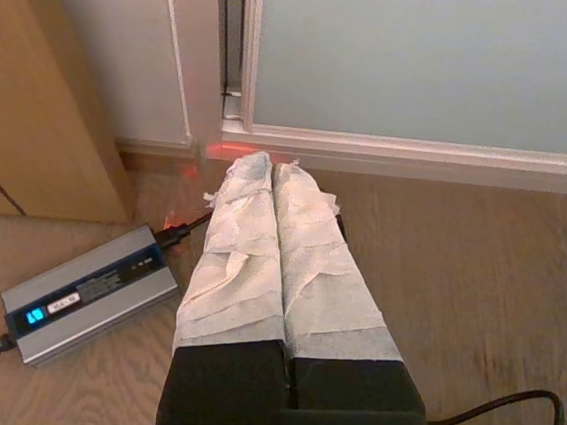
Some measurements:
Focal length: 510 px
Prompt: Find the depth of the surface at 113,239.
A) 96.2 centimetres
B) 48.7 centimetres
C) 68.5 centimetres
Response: C) 68.5 centimetres

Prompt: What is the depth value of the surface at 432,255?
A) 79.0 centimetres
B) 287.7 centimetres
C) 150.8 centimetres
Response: A) 79.0 centimetres

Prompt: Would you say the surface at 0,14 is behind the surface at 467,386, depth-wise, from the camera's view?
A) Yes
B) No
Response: B) No

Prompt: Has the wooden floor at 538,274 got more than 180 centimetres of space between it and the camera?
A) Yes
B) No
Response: B) No

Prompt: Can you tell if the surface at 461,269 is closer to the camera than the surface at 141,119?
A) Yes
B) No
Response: B) No

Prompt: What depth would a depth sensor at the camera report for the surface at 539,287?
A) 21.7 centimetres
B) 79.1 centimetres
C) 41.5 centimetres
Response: B) 79.1 centimetres

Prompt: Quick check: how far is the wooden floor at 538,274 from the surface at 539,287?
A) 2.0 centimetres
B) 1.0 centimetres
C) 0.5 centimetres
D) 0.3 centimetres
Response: A) 2.0 centimetres

